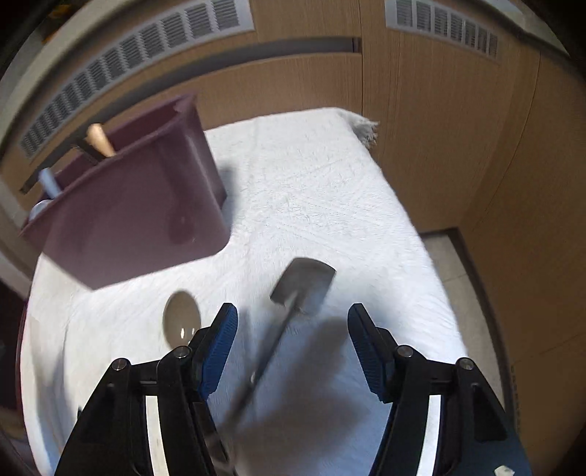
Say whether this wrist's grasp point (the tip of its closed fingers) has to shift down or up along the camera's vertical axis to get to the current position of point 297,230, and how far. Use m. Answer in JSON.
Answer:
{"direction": "up", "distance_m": 0.051}

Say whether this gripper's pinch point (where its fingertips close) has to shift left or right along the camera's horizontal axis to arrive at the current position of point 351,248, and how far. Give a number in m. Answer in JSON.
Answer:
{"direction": "right", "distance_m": 0.042}

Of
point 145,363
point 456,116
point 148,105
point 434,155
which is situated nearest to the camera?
point 145,363

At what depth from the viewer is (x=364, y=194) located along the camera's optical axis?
0.615ft

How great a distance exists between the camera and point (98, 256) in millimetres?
132

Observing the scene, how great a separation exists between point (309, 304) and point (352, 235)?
62 millimetres

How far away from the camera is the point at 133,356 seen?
127 mm

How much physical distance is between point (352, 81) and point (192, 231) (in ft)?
1.078

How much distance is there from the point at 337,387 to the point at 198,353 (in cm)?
8.0

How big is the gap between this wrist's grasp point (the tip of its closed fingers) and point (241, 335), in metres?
0.038

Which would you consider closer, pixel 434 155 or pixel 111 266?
pixel 111 266

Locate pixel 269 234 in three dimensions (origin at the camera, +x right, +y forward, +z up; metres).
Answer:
(-0.017, 0.174, 0.011)

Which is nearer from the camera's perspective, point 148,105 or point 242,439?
point 242,439

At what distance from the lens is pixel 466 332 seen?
519 millimetres

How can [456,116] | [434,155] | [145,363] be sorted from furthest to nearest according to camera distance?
[434,155] > [456,116] > [145,363]

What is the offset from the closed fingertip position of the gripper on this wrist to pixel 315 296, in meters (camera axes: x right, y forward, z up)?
(0.014, 0.012, 0.006)

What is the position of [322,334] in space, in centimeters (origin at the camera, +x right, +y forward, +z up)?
(1.9, 12.7, -5.2)

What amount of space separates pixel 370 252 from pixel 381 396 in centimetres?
10.6

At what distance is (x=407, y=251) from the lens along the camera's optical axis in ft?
0.494

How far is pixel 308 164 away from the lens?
0.219 metres

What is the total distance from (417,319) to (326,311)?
0.060 metres

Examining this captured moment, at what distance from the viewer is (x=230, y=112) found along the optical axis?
0.303 m

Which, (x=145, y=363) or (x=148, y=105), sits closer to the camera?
(x=145, y=363)

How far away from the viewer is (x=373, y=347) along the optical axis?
79 millimetres

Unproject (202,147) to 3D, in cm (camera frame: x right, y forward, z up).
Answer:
(-6.2, 13.8, 7.1)

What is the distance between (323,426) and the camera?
0.096m

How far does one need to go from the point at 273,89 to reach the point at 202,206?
261mm
